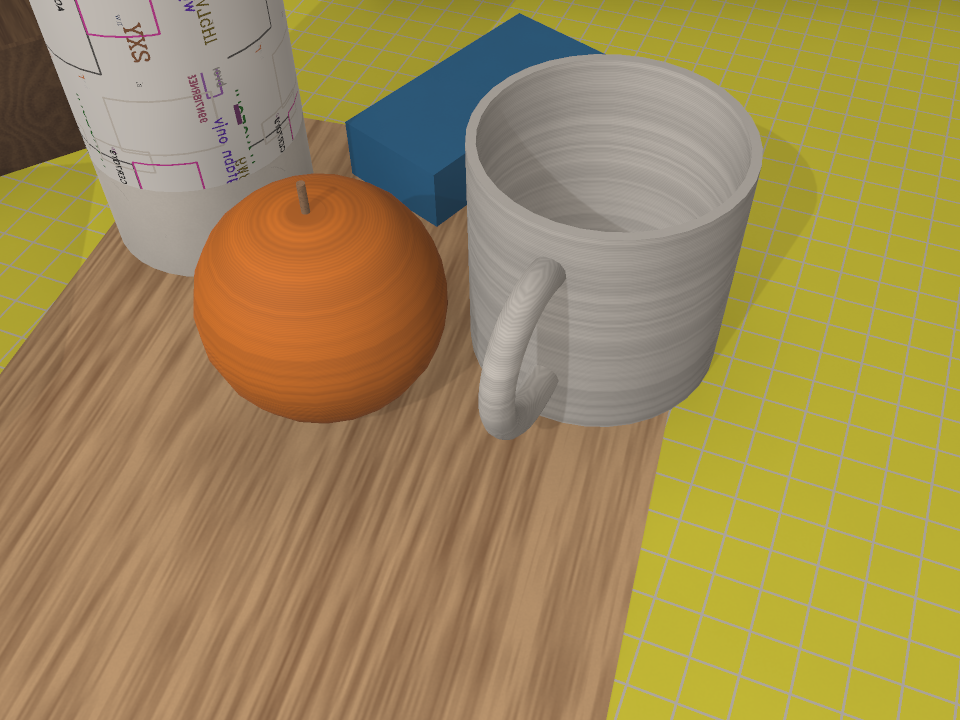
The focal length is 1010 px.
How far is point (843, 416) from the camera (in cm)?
32.3
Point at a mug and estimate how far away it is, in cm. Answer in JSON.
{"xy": [605, 287], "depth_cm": 27.2}
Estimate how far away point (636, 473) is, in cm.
30.9
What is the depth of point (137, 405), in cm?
32.9
